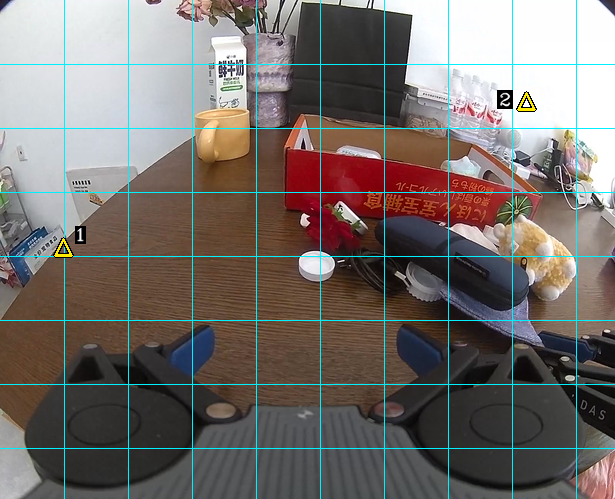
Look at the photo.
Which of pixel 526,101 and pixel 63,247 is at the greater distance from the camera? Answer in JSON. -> {"result": "pixel 526,101"}
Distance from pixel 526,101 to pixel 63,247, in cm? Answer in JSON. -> {"result_cm": 109.6}
